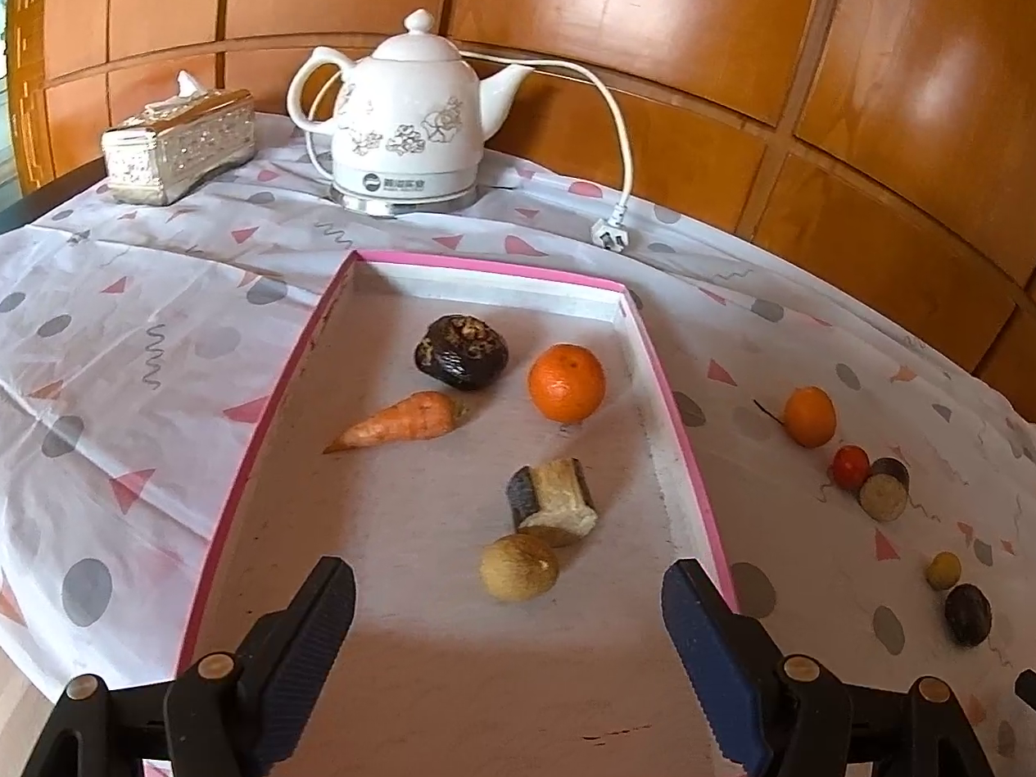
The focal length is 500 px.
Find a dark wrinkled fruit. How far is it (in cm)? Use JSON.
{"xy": [459, 351], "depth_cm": 25.4}
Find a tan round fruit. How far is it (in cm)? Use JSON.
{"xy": [518, 569], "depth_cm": 17.3}
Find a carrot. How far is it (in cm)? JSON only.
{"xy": [427, 414], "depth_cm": 22.5}
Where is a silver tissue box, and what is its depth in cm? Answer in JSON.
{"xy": [163, 151], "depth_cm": 37.9}
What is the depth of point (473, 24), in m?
0.424
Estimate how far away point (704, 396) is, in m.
0.308
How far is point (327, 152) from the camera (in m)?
0.481
